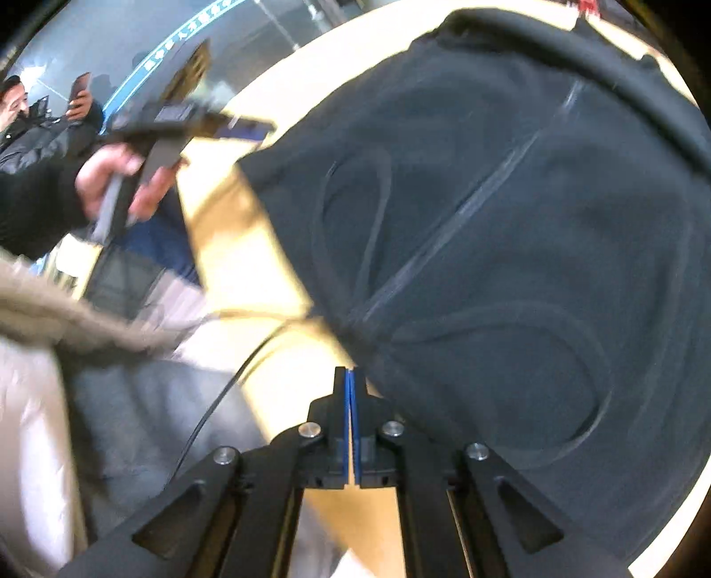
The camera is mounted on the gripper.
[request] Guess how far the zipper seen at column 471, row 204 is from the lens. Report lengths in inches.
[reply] The depth is 7.5 inches.
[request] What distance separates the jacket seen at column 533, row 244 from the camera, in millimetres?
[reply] Estimated at 161 millimetres.
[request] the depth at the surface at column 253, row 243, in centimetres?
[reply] Around 28.7 centimetres.
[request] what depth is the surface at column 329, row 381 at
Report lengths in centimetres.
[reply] Around 19.9 centimetres.
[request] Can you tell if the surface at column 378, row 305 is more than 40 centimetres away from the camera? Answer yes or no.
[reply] No
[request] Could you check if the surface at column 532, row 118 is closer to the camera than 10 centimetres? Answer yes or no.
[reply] No
